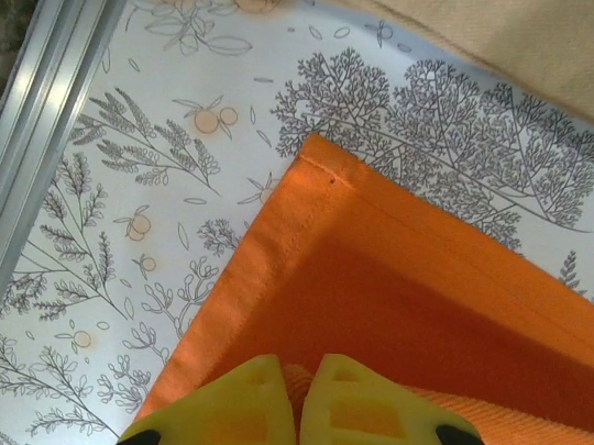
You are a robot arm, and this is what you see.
distance camera the spot at column 573, row 290
[centimetres]
=> About 21.2 cm
What is the depth value of the spot at column 465, row 242, in centimetres?
=> About 20.7 cm
Measure the straight-line distance from the spot at column 411, row 347 to the spot at column 573, row 290. [centimetres]
=> About 8.6 cm
Depth of the spot at column 572, row 164 from the viewer, in centimetres?
=> About 20.4 cm
Are the camera and the spot at column 406, row 134 separated by more than 50 cm?
=> No
How far off is the spot at column 411, row 347 from whoever took this picture, in centimetres?
=> About 20.5 cm
